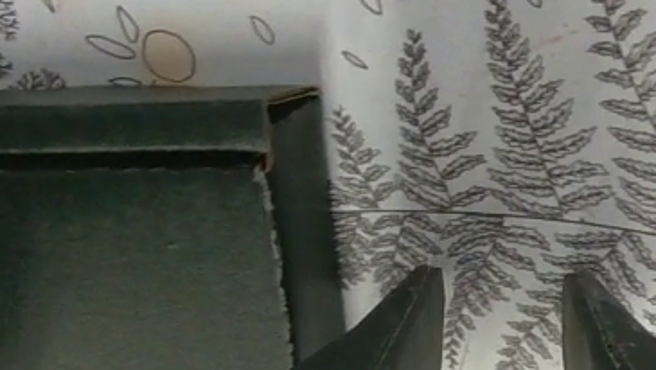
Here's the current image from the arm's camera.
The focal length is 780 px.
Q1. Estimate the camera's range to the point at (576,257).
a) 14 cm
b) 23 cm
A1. a

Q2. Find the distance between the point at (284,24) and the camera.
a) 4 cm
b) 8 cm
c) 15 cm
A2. c

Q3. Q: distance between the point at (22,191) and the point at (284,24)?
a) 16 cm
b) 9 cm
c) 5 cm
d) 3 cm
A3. c

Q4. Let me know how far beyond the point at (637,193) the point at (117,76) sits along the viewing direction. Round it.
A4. 3 cm.

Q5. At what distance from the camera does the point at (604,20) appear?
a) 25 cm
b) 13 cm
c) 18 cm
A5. b

